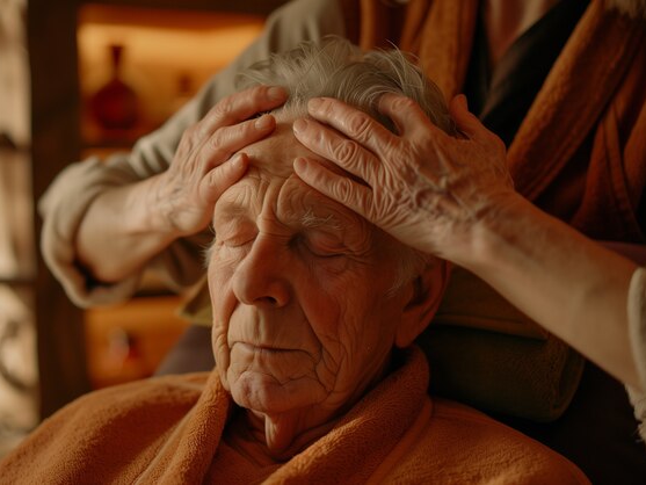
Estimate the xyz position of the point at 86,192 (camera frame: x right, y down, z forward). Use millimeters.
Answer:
(-531, -113, 1566)

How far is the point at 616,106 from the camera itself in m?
1.32

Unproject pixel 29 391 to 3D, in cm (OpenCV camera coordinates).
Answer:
(-121, 62, 289)

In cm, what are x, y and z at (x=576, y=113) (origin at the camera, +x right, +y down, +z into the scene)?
(48, -25, 133)

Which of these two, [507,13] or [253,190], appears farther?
[507,13]

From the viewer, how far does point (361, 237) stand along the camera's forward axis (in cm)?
97

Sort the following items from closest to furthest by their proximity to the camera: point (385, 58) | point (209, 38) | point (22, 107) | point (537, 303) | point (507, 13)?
1. point (537, 303)
2. point (385, 58)
3. point (507, 13)
4. point (22, 107)
5. point (209, 38)

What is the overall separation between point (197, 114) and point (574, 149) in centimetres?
83

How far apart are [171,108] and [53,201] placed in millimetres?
1878

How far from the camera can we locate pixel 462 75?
149 centimetres

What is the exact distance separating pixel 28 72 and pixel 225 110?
6.44ft

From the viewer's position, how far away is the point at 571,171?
1.35 metres

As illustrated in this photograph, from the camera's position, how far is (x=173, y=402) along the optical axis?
4.10 ft

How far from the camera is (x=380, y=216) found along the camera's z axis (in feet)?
3.00

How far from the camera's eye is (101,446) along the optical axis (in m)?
1.13

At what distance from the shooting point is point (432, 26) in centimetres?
154

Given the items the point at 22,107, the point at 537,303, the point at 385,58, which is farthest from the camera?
the point at 22,107

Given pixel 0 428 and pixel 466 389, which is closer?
pixel 466 389

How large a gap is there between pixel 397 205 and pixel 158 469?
0.56m

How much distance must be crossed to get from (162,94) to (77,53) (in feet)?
2.22

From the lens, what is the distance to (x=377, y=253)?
1.00 meters

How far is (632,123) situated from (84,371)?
7.78 feet

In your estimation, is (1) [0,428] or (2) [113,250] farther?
(1) [0,428]
